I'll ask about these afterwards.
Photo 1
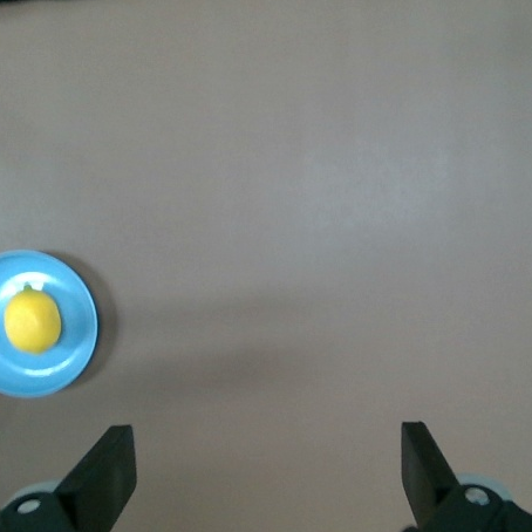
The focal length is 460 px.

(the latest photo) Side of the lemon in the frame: left.
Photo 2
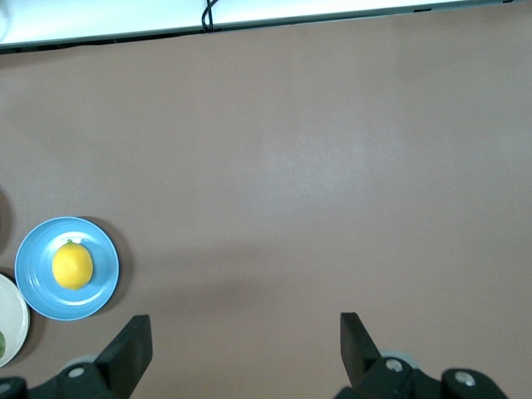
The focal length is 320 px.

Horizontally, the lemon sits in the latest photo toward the left.
